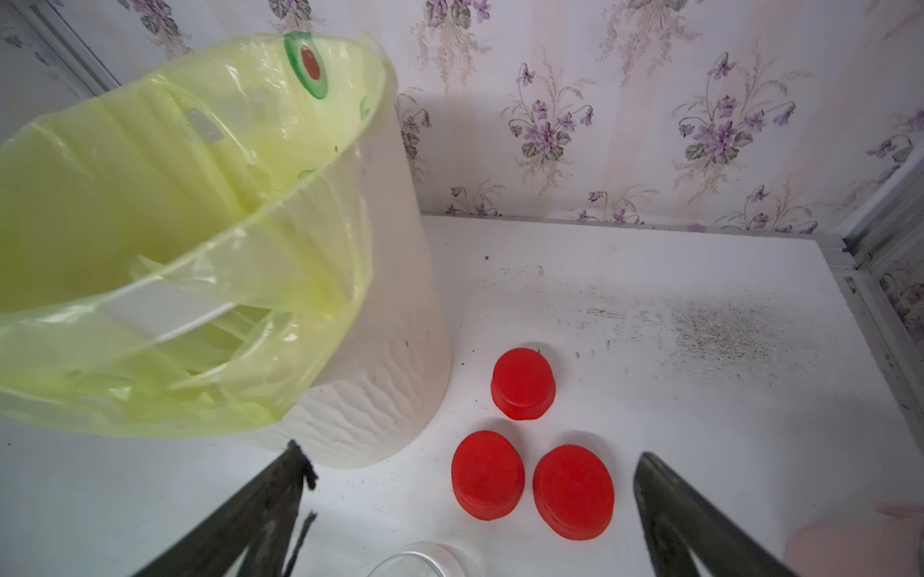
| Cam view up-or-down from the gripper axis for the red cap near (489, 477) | Down. |
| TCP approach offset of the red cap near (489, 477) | 0.132 m. |
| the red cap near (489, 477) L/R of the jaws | Right. |
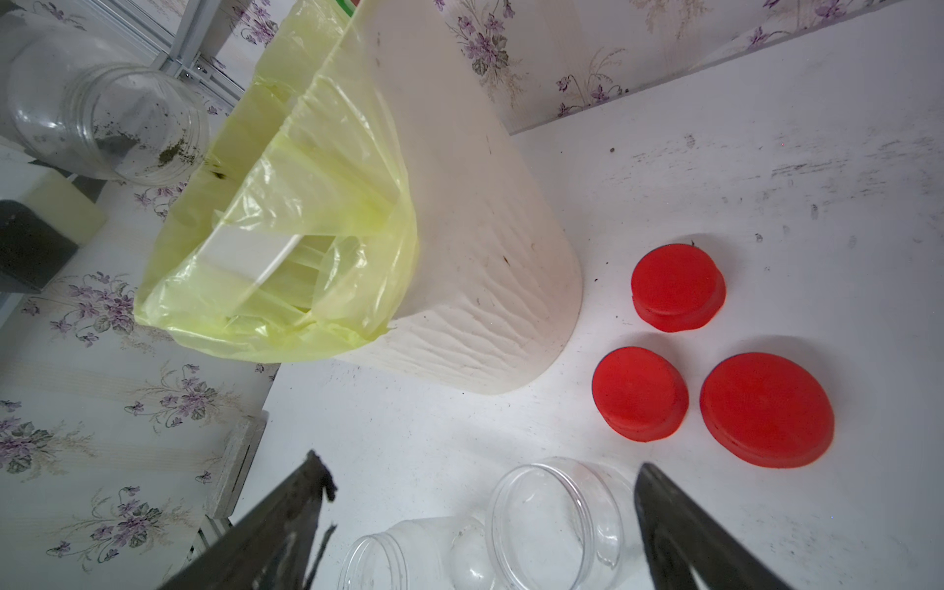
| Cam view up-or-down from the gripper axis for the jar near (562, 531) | Down. |
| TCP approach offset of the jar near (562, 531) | 0.043 m. |
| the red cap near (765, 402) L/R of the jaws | Right. |
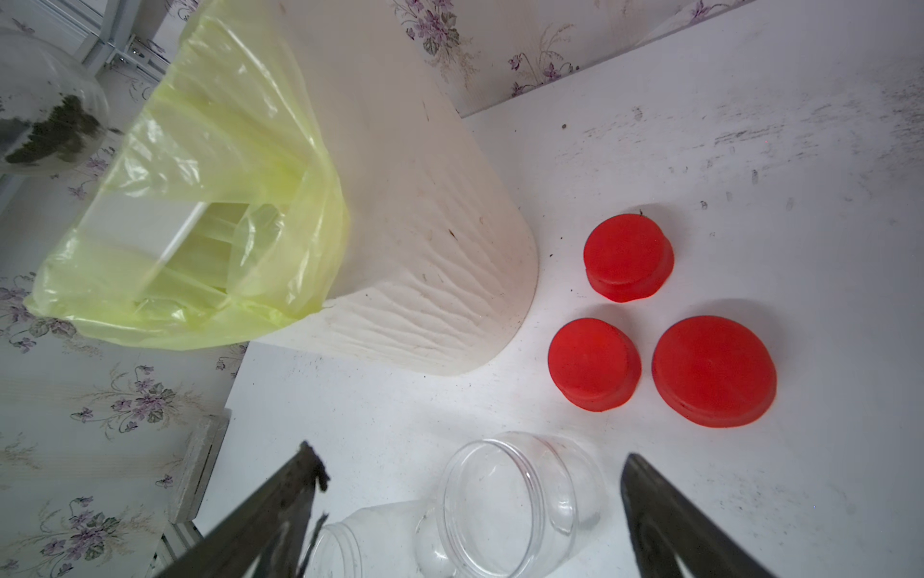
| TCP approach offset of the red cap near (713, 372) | 0.107 m. |
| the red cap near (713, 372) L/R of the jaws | Right. |
